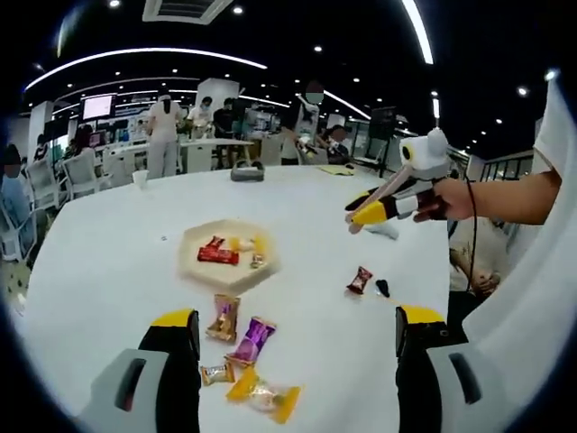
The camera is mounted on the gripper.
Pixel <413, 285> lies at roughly 35.7 cm from the camera.
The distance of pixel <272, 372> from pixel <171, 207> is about 65.2 cm.
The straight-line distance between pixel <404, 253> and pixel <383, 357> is 33.4 cm.
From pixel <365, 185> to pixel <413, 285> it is 80.7 cm.
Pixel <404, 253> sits 47.3 cm from the camera.
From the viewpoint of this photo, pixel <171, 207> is 61.5 cm away.
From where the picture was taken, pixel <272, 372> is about 19.8 cm away.
